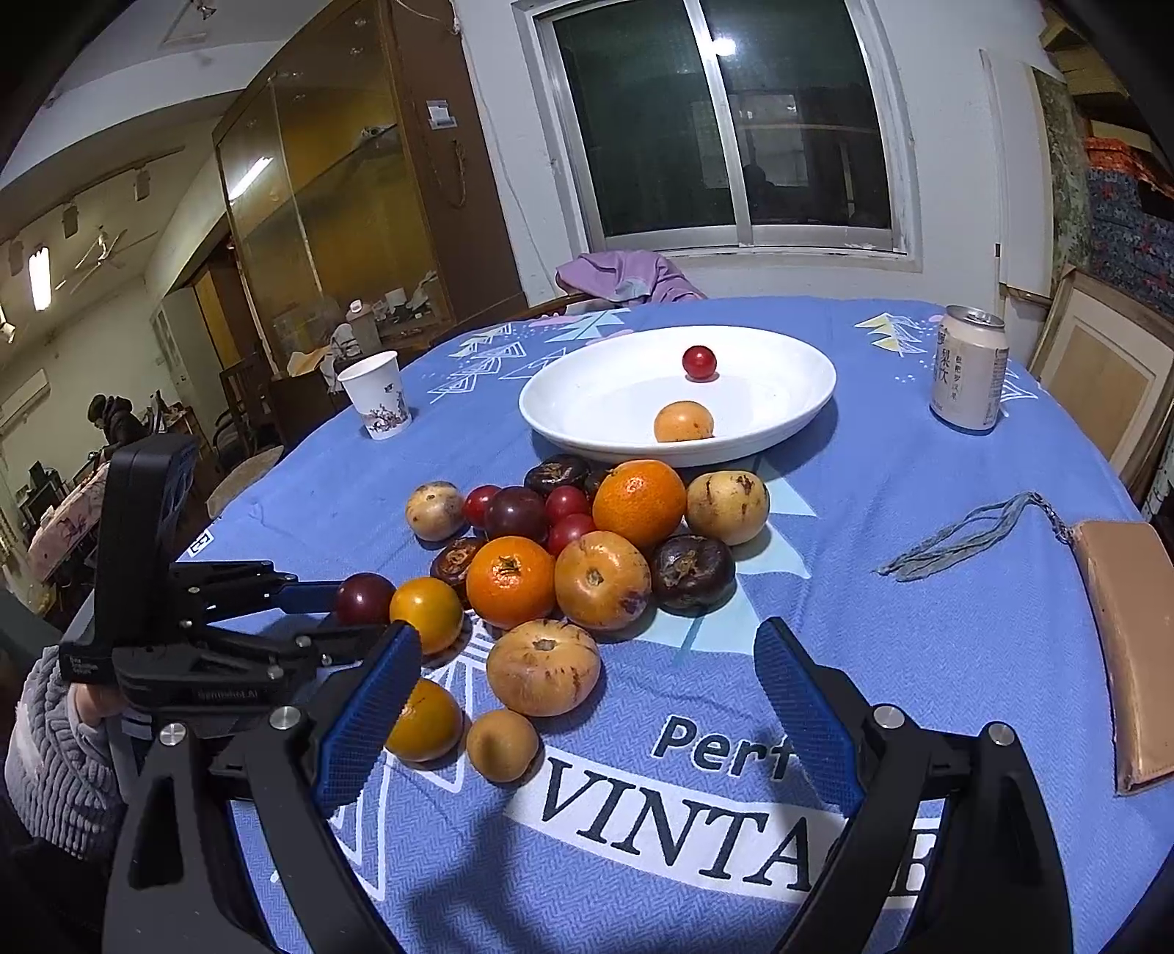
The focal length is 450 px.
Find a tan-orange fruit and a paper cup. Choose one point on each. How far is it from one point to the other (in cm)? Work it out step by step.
Tan-orange fruit: pixel (642, 498), depth ≈ 20.9 cm
Paper cup: pixel (373, 382), depth ≈ 42.6 cm
Gap in the image plane ≈ 28.1 cm
Depth gap = 42.6 − 20.9 = 21.7 cm
Straight-line distance = √(gap in the image plane² + depth gap²) = √(28.1² + 21.7²) = 35.5 cm
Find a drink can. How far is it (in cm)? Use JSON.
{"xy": [955, 395], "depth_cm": 25.6}
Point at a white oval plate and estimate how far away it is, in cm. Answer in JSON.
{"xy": [593, 402], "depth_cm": 40.0}
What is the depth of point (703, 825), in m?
0.122
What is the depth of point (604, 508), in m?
0.216
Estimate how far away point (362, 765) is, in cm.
7.1
